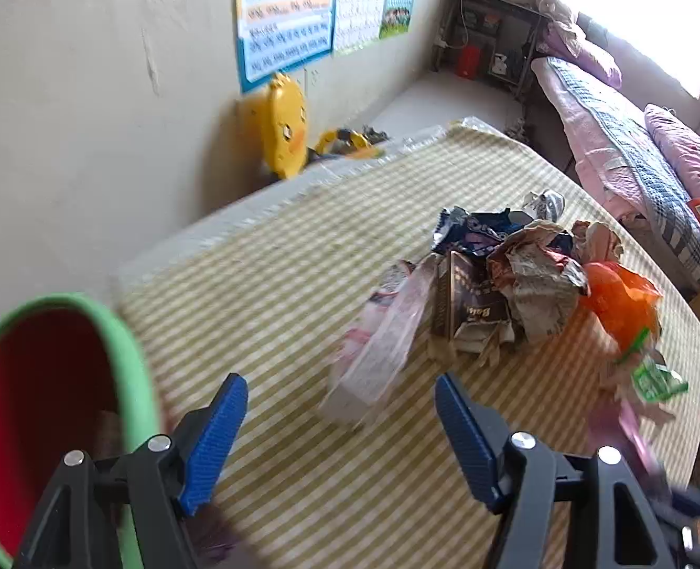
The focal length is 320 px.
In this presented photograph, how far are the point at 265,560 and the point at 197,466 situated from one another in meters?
0.12

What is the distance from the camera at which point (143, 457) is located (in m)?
0.06

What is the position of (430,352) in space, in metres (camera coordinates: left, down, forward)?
(-0.054, 0.045, 0.207)

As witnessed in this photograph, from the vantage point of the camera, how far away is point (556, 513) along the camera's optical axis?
146 millimetres

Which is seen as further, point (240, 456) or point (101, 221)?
point (101, 221)

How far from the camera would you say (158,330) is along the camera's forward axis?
0.650 feet

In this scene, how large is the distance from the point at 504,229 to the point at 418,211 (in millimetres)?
83

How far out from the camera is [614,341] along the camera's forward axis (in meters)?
0.23

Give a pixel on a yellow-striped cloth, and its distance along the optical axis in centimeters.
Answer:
(345,490), 15.6 centimeters

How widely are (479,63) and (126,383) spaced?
8.628 feet

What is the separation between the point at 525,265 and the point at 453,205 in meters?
0.14

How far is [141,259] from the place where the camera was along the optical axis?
0.759 feet

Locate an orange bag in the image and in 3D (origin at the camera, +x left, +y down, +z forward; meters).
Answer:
(618,301), at (-0.202, 0.011, 0.180)

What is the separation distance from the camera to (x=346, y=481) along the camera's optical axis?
159 mm

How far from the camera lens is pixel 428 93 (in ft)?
5.28

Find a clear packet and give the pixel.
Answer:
(377, 353)

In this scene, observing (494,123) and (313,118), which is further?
(494,123)

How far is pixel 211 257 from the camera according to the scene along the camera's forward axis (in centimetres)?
23.9

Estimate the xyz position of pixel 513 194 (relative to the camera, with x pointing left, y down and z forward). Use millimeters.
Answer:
(-187, -104, 328)

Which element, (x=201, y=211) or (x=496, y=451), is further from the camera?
(x=201, y=211)
